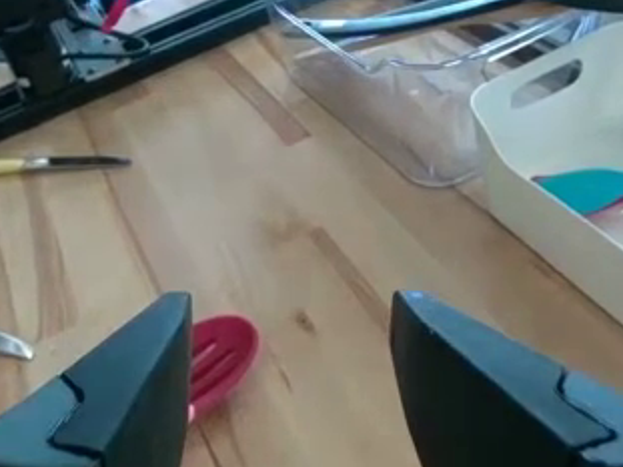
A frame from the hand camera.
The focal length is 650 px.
- estimated depth of point (203, 387) (mm): 368
- estimated depth of point (449, 49) (mm): 557
- estimated depth of point (487, 289) (mm): 400
